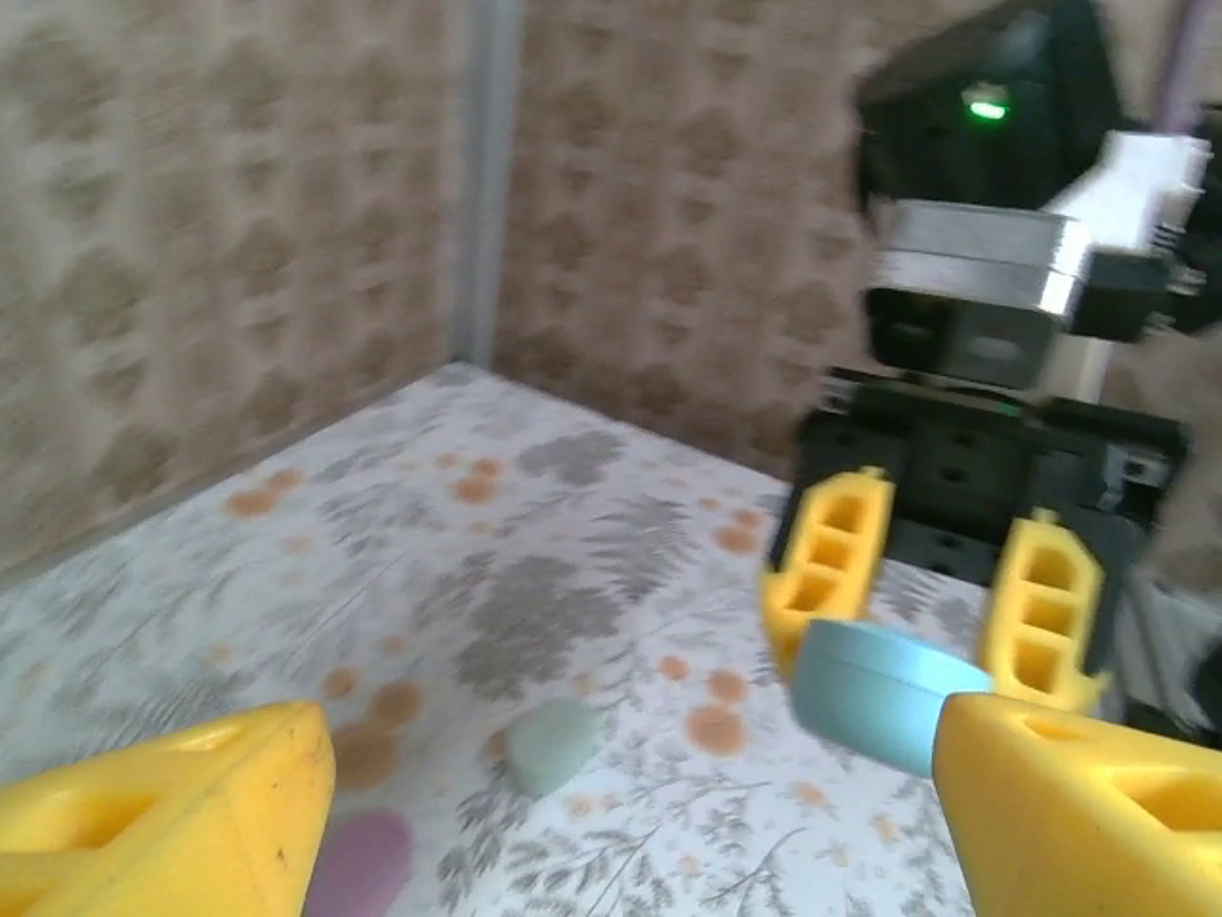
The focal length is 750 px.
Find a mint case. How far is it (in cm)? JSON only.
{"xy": [550, 744], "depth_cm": 43.5}
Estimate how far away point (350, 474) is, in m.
0.659
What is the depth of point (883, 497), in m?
0.197
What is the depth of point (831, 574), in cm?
19.3
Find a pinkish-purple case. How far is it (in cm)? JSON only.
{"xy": [363, 860], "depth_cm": 35.4}
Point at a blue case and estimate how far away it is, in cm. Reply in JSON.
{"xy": [883, 692], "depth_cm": 14.6}
